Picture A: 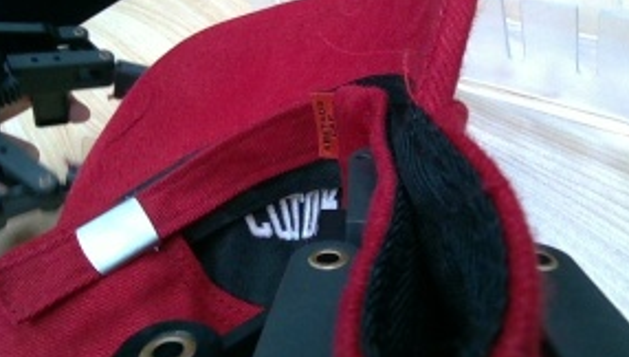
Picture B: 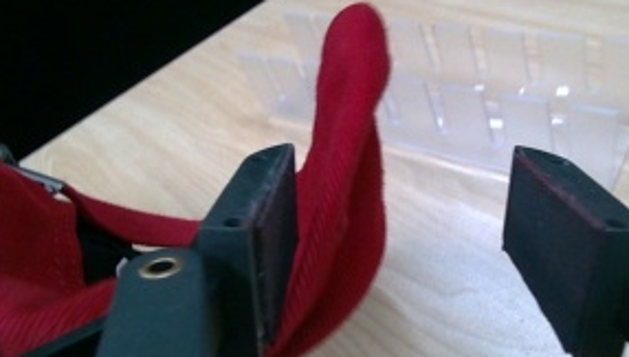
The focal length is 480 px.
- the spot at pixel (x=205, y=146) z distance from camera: 44.6 cm
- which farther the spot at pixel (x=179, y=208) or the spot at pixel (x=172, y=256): the spot at pixel (x=179, y=208)
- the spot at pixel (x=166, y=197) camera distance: 41.2 cm
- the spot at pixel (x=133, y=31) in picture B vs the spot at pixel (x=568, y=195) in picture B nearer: the spot at pixel (x=568, y=195) in picture B
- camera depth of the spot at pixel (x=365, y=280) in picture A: 7.2 cm
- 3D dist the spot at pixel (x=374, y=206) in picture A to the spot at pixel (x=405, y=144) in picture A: 1.9 cm
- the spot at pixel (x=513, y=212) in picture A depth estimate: 7.1 cm
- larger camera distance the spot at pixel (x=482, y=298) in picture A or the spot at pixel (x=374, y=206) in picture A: the spot at pixel (x=374, y=206) in picture A
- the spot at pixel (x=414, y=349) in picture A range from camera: 7.0 cm
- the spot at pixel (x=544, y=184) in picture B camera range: 8.6 cm
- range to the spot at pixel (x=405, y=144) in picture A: 10.0 cm
